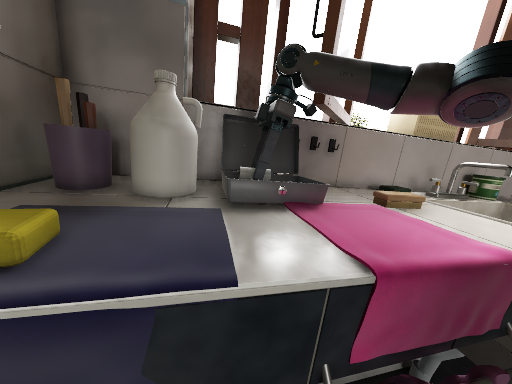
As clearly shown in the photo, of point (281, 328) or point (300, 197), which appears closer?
point (281, 328)

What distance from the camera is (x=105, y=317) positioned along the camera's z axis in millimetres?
145

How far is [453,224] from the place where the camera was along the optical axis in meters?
0.446

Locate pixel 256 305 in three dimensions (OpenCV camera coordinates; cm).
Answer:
(0.0, 10.8, 18.1)

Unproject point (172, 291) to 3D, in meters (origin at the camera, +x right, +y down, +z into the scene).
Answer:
(-0.071, 0.084, 0.161)

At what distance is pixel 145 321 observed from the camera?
156mm

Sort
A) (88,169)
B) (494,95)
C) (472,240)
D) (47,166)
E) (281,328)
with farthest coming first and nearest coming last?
(47,166)
(88,169)
(472,240)
(494,95)
(281,328)

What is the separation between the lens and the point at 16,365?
0.445 ft

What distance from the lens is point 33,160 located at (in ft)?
1.389

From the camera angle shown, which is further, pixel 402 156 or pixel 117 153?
pixel 402 156

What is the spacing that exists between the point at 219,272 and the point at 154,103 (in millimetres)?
367

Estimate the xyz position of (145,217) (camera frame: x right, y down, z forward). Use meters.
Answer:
(-0.176, 0.041, 0.303)

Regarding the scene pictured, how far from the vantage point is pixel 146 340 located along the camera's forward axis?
0.528 ft

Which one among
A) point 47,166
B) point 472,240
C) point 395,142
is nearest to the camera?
point 472,240

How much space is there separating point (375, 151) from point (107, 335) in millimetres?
940

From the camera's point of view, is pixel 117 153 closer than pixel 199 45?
Yes

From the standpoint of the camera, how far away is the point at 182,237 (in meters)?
0.253

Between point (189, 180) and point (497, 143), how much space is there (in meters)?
1.649

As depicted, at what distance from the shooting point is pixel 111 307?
14.6 centimetres

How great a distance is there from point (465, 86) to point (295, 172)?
406 millimetres

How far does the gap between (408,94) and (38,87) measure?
76.9 cm

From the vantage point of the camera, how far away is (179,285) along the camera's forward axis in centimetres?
16.6

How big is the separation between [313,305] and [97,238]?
26.1cm
